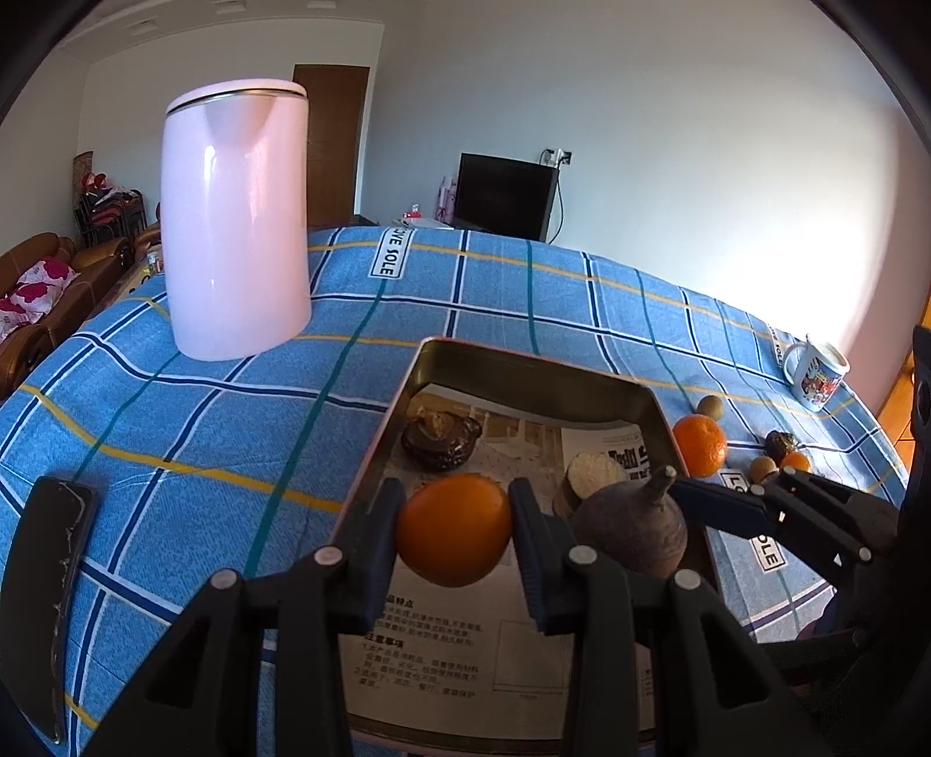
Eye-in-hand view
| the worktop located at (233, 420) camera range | 186 millimeters |
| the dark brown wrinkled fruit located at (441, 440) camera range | 175 millimeters |
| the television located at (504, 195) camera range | 1578 millimeters |
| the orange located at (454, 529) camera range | 92 millimeters |
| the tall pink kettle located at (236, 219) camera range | 187 millimeters |
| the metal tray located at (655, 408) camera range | 188 millimeters |
